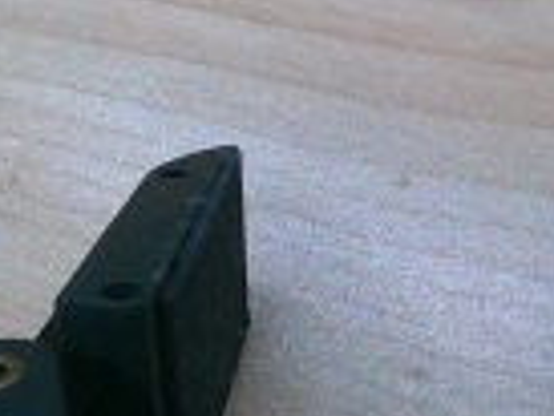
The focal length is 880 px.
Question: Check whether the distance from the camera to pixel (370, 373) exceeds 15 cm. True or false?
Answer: false

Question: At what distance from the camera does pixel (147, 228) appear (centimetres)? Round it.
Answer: about 8 cm

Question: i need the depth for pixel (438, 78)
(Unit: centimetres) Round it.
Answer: about 12 cm

